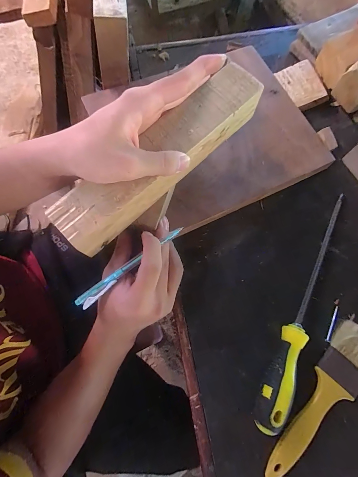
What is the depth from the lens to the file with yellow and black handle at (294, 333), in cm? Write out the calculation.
Edge pixels: (342, 195), (263, 433)
Real size across the line of sight ≈ 28.0 cm
Size in pixels = √((342 - 263)² + (433 - 195)²) = 251 px
Focal length ≈ 250 px
Depth = focal length × real size / size in pixels = 250 × 28.0 / 251 = 27.9 cm
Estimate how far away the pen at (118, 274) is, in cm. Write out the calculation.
Edge pixels: (82, 308), (182, 227)
Real size across the line of sight ≈ 13.5 cm
Size in pixels = √((182 - 82)² + (308 - 227)²) = 129 px
Depth = focal length × real size / size in pixels = 250 × 13.5 / 129 = 26.2 cm
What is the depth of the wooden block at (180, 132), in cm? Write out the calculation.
Edge pixels: (65, 236), (253, 76)
Real size across the line of sight ≈ 25.0 cm
Size in pixels = √((253 - 65)² + (236 - 76)²) = 247 px
Depth = focal length × real size / size in pixels = 250 × 25.0 / 247 = 25.3 cm
